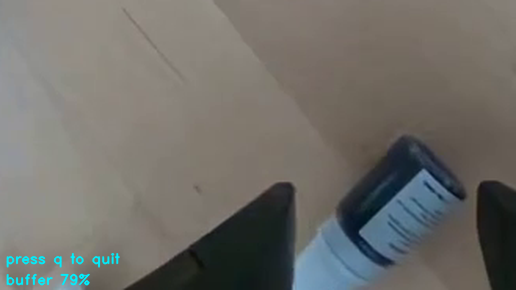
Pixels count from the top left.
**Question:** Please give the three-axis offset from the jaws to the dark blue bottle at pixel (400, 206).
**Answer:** right: 0.1 in / up: 0.1 in / back: 0.2 in

